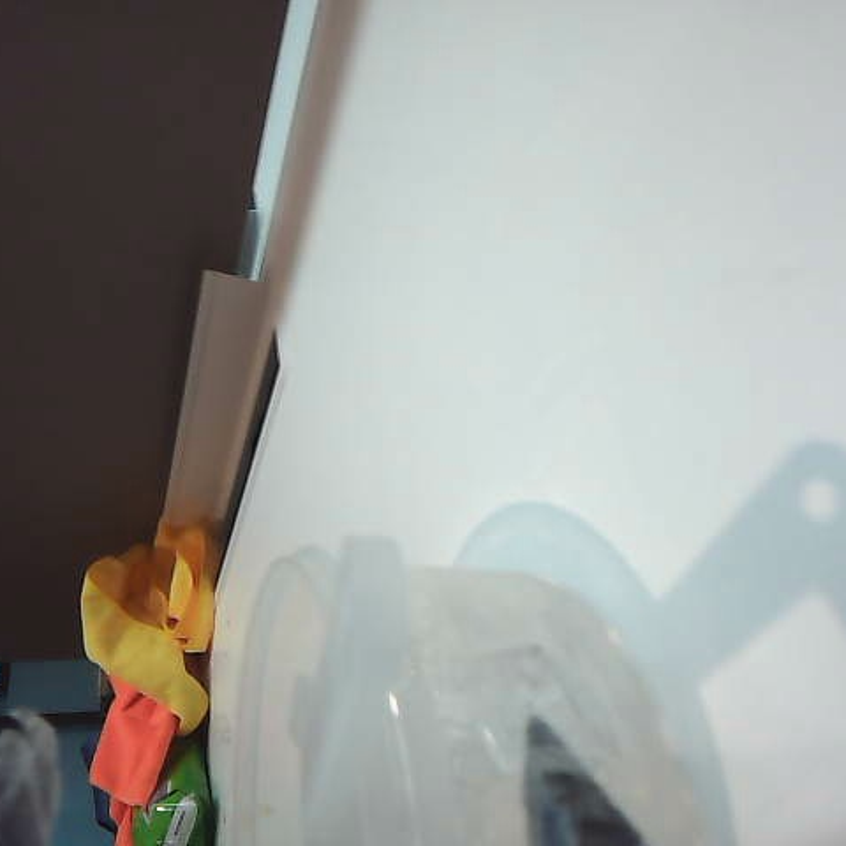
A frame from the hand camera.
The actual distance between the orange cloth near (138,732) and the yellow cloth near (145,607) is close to 12.8cm.
